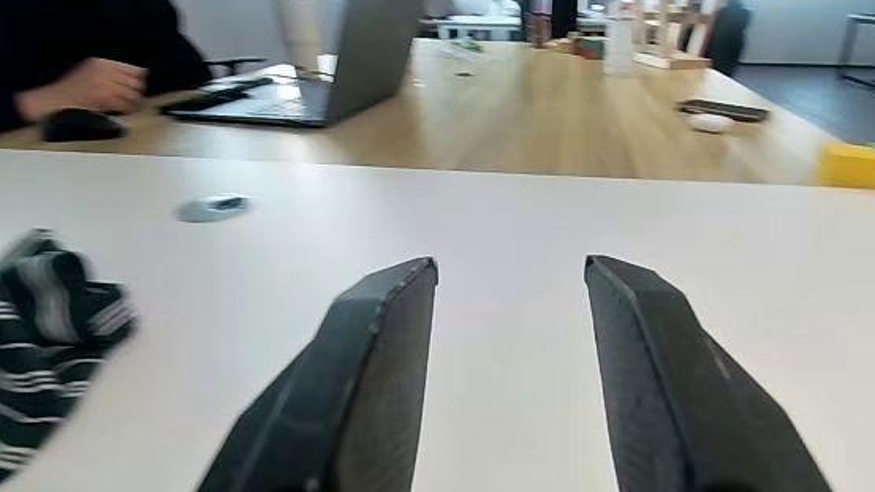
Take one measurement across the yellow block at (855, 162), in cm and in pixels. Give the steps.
Actual size ≈ 4.2 cm
Opposite edges: (853, 188), (857, 145)
Size in pixels = √((857 − 853)² + (188 − 145)²) = 43 px
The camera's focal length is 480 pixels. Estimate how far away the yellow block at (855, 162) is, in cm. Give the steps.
Distance = focal length × actual size / size in pixels = 480 × 4.2 / 43 = 46.9 cm
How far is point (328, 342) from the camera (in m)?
0.065
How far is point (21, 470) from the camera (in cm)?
19.3
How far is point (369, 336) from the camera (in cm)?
6.6
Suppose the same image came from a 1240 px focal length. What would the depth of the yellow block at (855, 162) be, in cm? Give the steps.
Distance = focal length × actual size / size in pixels = 1240 × 4.2 / 43 = 121.1 cm
